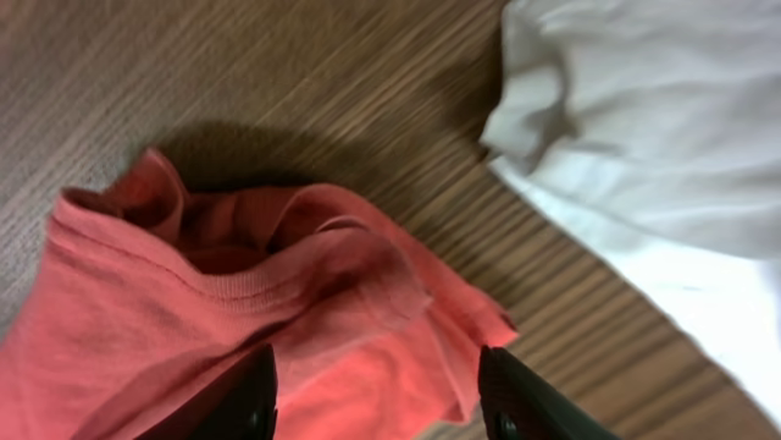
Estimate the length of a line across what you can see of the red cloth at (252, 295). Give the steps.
Physical span ≈ 13.4 cm
Edges: (31, 295), (485, 295)
Apparent span = 485 − 31 = 454 px
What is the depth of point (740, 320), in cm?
14.6
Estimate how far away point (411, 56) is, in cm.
11.7
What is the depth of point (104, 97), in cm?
12.0
